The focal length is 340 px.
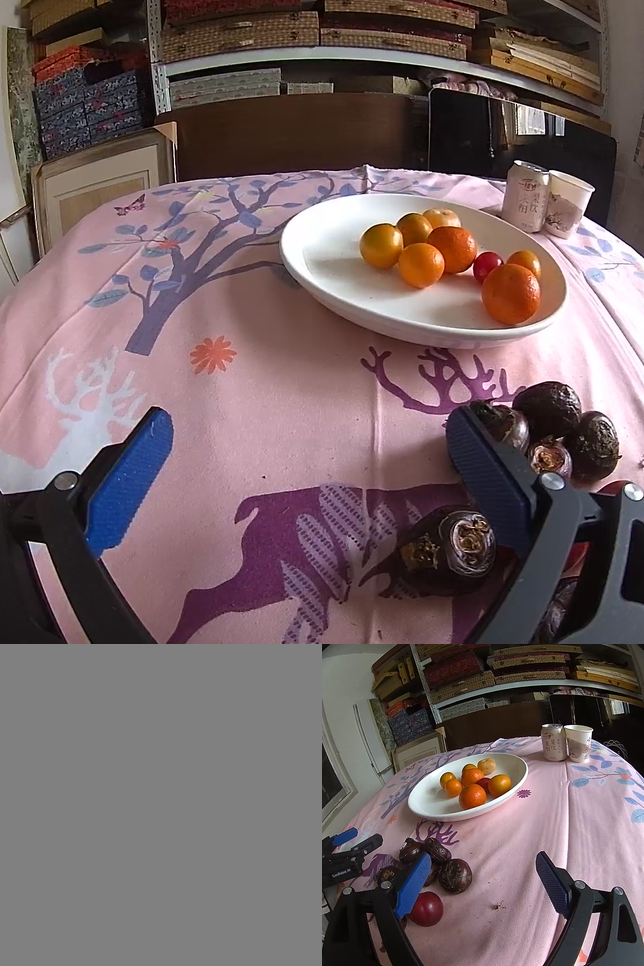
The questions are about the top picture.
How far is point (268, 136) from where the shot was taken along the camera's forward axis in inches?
39.24

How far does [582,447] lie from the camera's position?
0.132 m

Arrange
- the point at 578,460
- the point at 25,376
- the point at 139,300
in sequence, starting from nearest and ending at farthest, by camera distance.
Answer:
the point at 578,460, the point at 25,376, the point at 139,300

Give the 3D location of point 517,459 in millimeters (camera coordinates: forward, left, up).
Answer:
(76, -54, -38)

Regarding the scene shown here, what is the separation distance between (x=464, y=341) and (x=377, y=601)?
5.73 inches

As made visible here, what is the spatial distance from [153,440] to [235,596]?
0.267 feet

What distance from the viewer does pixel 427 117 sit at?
98.0 centimetres

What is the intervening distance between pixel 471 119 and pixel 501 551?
1.199 meters

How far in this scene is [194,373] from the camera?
0.669ft

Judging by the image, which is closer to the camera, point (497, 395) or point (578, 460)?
point (578, 460)

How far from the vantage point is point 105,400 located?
181 millimetres

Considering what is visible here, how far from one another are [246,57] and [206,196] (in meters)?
0.784

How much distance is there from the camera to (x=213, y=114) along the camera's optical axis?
937mm

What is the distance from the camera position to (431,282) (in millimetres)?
256

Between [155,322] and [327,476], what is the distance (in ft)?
0.584

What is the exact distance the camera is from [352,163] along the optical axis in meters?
1.067

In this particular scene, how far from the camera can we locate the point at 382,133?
3.320ft

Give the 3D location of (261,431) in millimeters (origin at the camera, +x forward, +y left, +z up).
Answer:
(173, 32, -59)

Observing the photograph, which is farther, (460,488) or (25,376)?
(25,376)

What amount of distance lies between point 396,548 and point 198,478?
0.328 ft

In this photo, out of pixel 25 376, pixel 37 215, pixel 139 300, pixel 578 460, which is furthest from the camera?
pixel 37 215

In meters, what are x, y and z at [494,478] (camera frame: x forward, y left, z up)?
(0.076, -0.048, -0.043)

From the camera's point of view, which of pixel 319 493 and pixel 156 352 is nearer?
pixel 319 493
